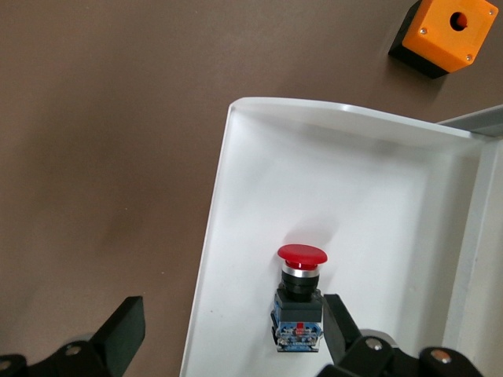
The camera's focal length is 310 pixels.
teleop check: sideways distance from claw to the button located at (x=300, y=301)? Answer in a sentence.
To line the gripper up with the button located at (x=300, y=301), it needs to move 4.7 cm to the right.
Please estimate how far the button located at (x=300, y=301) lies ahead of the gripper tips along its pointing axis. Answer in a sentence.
The remaining forward travel before the fingers are even with the button located at (x=300, y=301) is 6.1 cm.
